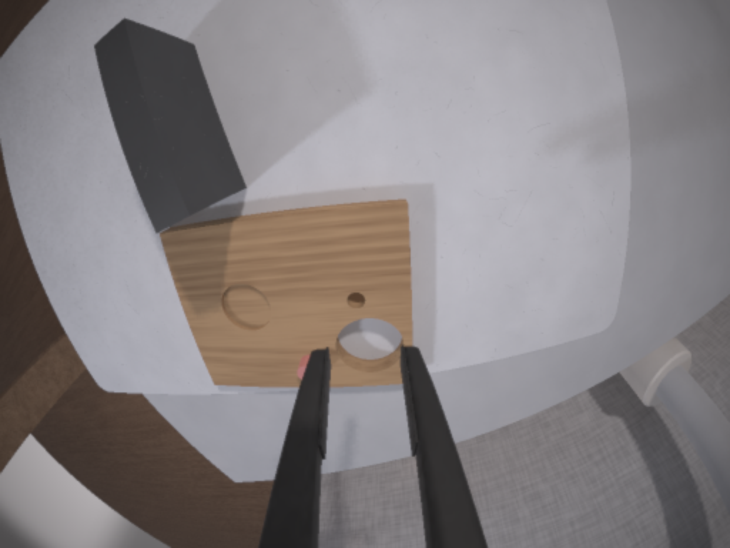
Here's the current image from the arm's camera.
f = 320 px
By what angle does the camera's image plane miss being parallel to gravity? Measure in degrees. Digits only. 66
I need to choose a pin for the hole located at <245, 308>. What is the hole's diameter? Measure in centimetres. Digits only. 4
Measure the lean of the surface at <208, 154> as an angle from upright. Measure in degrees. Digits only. 0
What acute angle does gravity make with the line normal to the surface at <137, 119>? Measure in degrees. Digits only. 0
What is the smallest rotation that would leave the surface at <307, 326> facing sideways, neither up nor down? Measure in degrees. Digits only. 90
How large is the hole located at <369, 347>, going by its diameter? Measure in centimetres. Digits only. 5
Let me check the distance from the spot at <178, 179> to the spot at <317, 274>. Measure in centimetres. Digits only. 11
